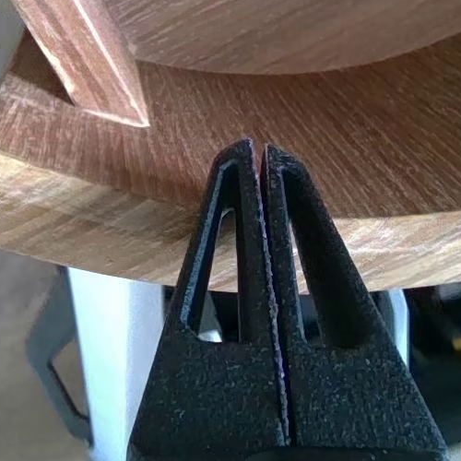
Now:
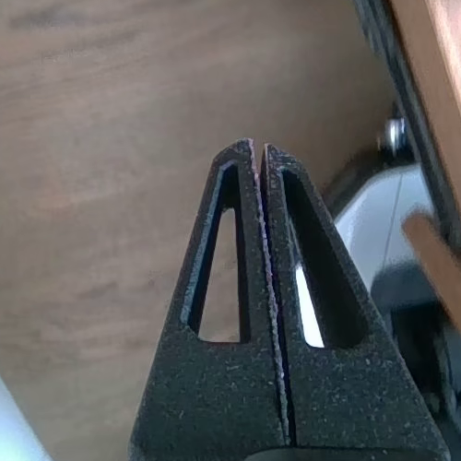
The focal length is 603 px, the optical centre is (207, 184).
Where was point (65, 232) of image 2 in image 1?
out of view
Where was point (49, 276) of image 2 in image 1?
out of view
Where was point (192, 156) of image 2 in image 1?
out of view
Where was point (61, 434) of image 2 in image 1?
out of view
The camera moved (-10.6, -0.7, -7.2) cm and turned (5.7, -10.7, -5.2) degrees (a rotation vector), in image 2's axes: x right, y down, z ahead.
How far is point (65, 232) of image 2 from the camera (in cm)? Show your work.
In image 1: out of view, so can't triangulate
Depth: about 84.4 cm
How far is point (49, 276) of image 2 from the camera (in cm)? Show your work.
In image 1: out of view, so can't triangulate
Depth: about 87.2 cm
